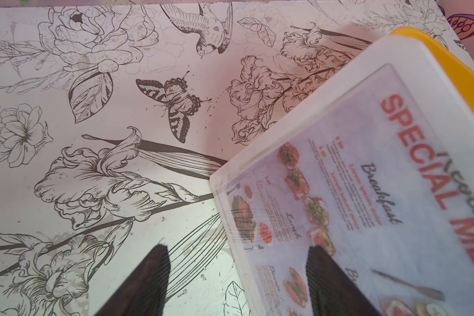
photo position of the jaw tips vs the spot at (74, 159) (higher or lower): Lower.
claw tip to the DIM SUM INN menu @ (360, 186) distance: 67 millimeters.
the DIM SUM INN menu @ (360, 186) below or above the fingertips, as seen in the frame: Above.
